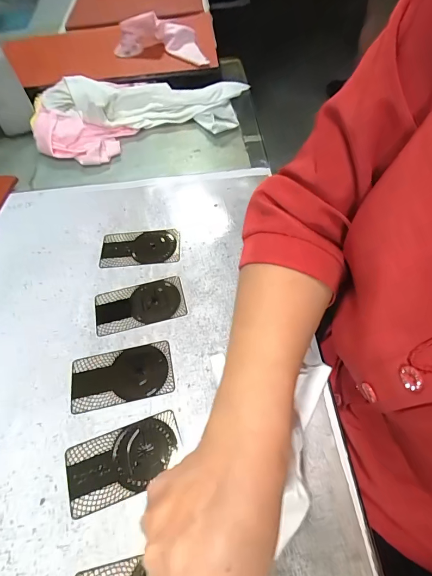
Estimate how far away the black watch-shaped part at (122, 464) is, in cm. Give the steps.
Edges: (67, 486), (178, 442)
Physical span ≈ 8.9 cm
Span in pixels = √((178 − 67)² + (486 − 442)²) = 119 px
Focal length ≈ 350 px
Depth = focal length × physical span / span in pixels = 350 × 8.9 / 119 = 26.2 cm
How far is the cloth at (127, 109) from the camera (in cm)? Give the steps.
Edges: (31, 119), (238, 126)
Physical span ≈ 30.8 cm
Span in pixels = √((238 − 31)² + (126 − 119)²) = 207 px
Depth = focal length × physical span / span in pixels = 350 × 30.8 / 207 = 52.1 cm
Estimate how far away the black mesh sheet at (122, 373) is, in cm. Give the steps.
Edges: (71, 388), (172, 365)
Physical span ≈ 8.8 cm
Span in pixels = √((172 − 71)² + (388 − 365)²) = 104 px
Depth = focal length × physical span / span in pixels = 350 × 8.8 / 104 = 29.6 cm
